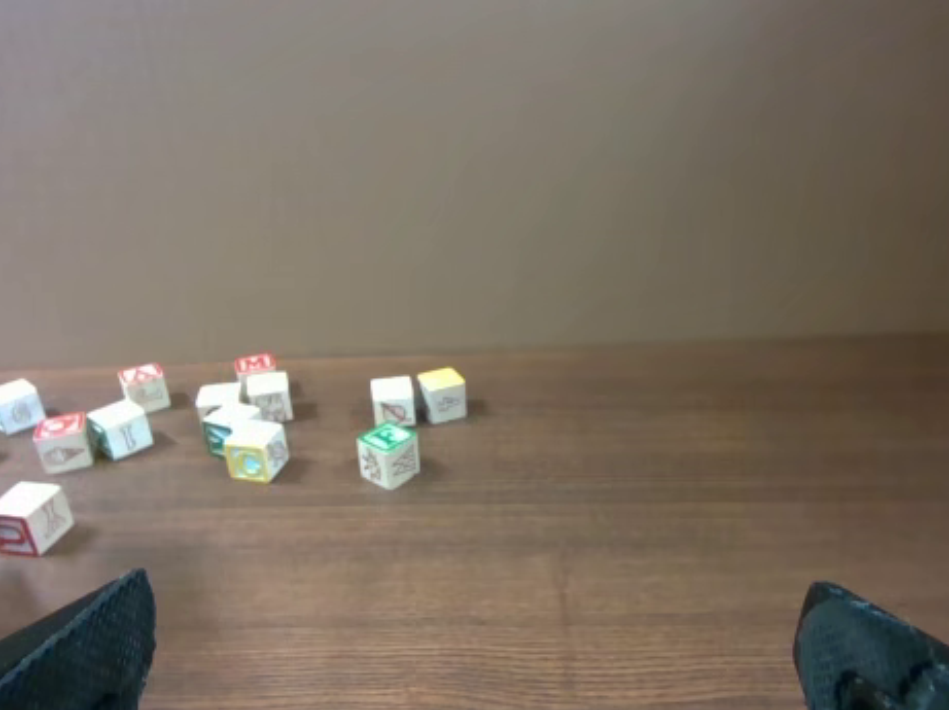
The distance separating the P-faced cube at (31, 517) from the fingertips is 15.1 in.
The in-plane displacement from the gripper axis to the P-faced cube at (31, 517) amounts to 10.1 in left and 6.5 in down.
